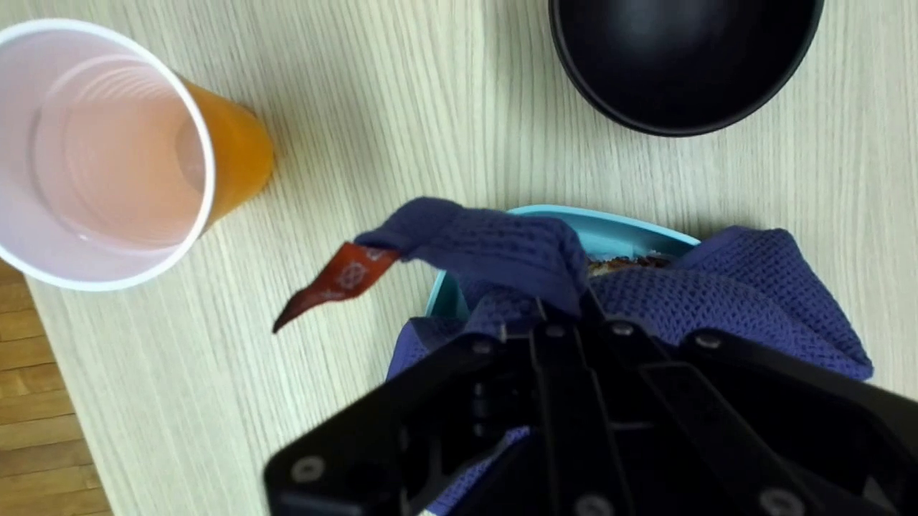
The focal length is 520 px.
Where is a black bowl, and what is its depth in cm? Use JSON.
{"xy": [677, 63], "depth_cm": 28.7}
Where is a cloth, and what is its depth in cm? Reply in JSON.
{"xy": [505, 260], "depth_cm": 15.3}
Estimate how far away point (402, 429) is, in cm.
9.7
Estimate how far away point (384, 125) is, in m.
0.297
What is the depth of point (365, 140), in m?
0.299
